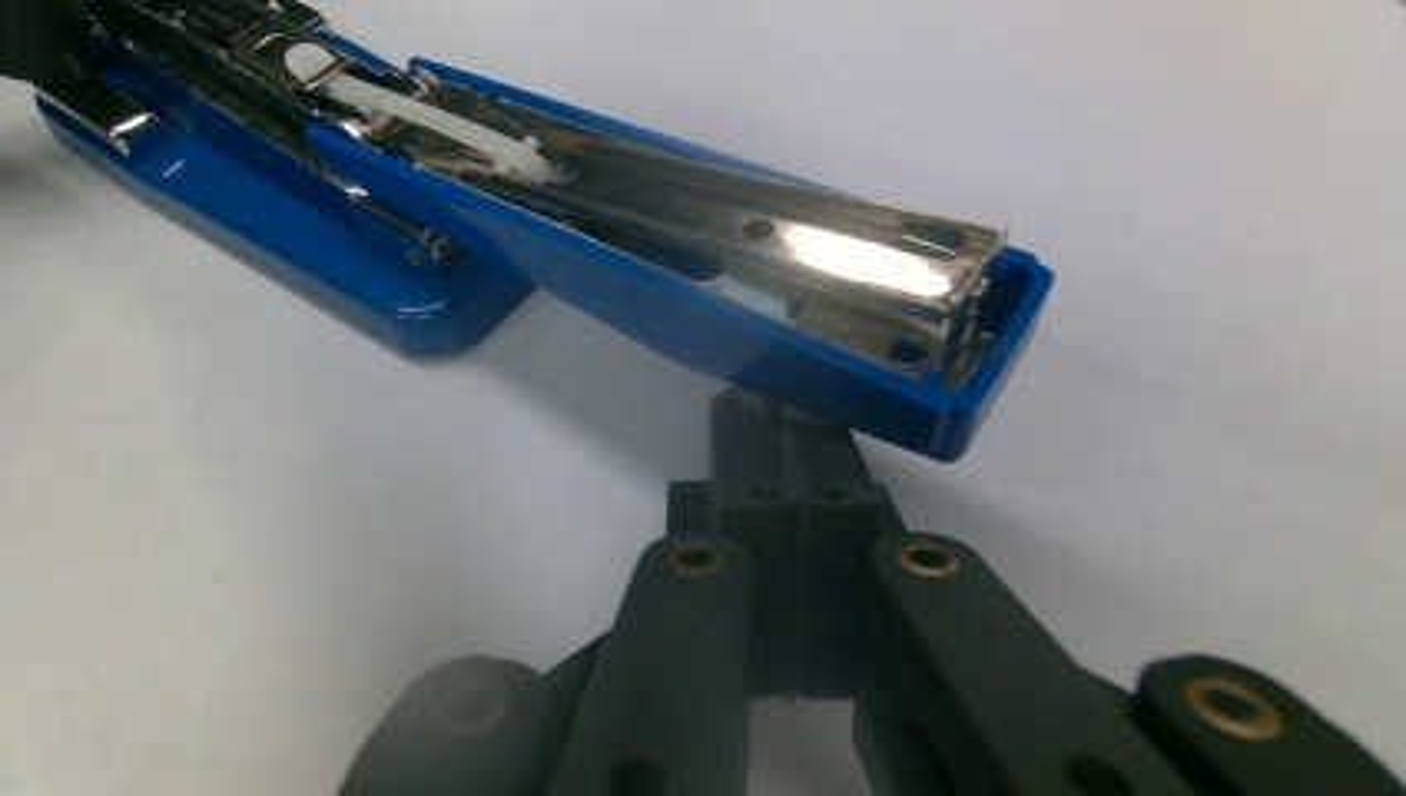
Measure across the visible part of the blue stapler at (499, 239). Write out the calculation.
True size ≈ 4.4 cm
Edges: (465, 346), (545, 100)
Size in pixels = √((545 − 465)² + (346 − 100)²) = 259 px
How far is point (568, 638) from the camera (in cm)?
10.3
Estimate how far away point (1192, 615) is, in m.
0.103
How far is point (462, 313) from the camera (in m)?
0.125
